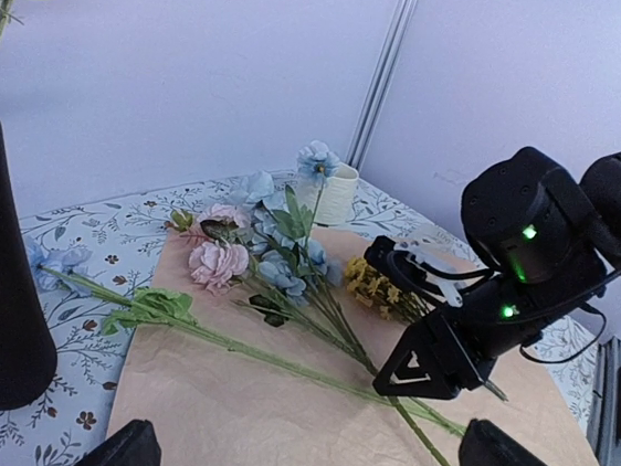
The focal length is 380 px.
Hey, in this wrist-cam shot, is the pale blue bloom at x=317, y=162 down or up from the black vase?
Up.
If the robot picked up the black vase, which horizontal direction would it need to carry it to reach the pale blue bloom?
Right.
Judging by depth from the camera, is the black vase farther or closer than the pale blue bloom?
Closer.
